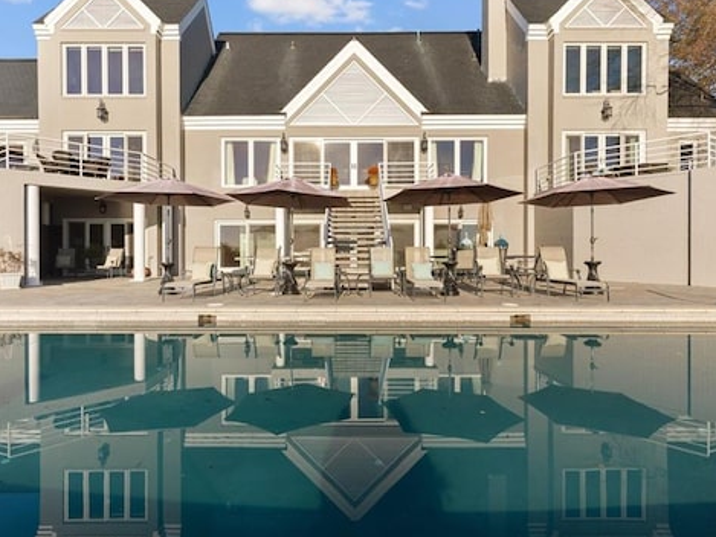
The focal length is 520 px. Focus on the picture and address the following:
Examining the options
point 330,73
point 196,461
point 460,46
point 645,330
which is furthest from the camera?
point 460,46

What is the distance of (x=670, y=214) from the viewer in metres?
15.9

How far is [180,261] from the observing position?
19710mm

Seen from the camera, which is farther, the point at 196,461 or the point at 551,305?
the point at 551,305

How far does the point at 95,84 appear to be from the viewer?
19.4 m

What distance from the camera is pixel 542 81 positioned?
1989 cm

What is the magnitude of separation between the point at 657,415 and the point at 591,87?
17574mm

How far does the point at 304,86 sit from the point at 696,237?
1492cm

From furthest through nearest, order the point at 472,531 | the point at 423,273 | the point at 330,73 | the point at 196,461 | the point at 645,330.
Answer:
the point at 330,73
the point at 423,273
the point at 645,330
the point at 196,461
the point at 472,531

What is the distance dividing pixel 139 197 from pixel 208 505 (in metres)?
10.8

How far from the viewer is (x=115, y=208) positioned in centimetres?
1999

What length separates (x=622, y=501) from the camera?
397 centimetres

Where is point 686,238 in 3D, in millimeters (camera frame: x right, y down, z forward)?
(9700, -896, 15758)

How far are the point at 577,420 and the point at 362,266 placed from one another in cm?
1045

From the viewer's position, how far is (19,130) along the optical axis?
66.8ft

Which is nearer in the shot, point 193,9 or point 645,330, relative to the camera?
point 645,330

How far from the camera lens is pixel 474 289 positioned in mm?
14626

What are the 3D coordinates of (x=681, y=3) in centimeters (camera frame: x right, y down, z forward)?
(1226, -1007, 1997)

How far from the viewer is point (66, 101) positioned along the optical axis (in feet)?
62.8

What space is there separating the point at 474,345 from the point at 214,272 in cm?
707

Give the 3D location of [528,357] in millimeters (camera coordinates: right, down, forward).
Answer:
(2623, 1369, 8148)

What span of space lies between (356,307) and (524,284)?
6855mm

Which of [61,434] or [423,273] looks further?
[423,273]
